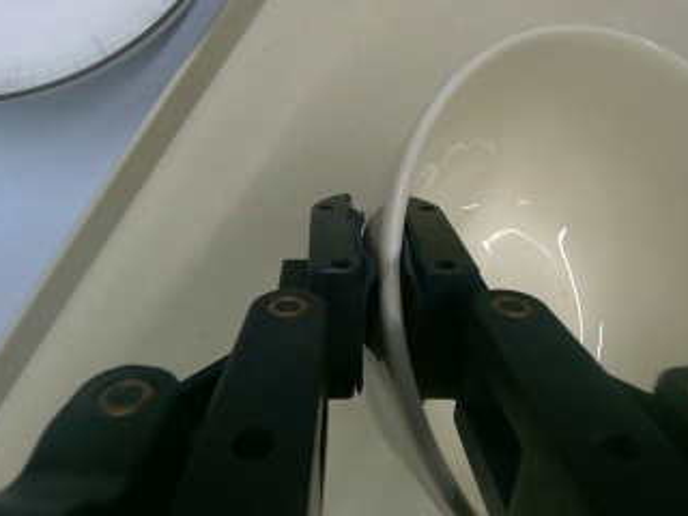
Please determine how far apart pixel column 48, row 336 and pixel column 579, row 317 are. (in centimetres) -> 18.0 cm.
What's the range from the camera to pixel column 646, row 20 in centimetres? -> 20.0 cm.
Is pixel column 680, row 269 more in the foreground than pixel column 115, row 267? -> Yes.
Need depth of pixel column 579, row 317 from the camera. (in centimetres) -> 14.6 cm.
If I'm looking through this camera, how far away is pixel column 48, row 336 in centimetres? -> 16.5 cm.
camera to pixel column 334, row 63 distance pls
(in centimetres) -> 18.4 cm.
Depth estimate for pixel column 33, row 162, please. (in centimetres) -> 17.2 cm.
